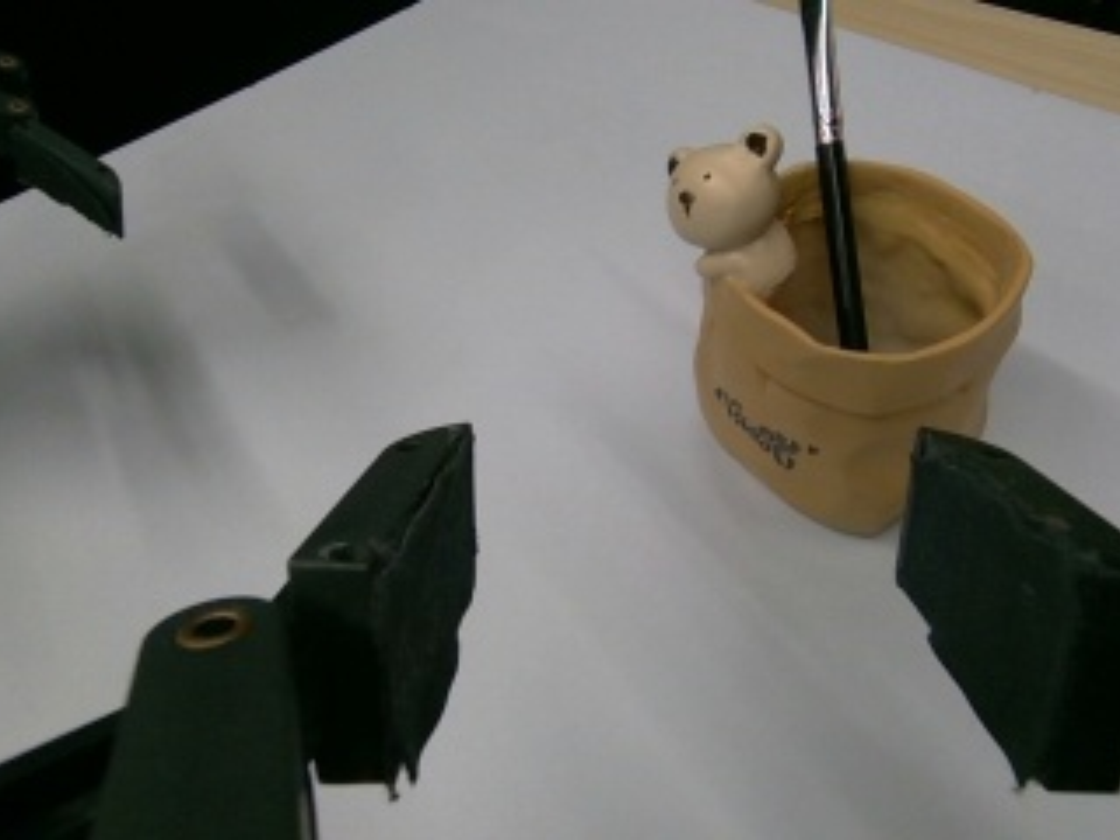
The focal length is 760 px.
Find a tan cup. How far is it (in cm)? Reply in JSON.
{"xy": [813, 407], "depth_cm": 18.5}
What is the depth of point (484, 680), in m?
0.217
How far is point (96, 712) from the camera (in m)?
0.236
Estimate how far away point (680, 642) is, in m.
0.213
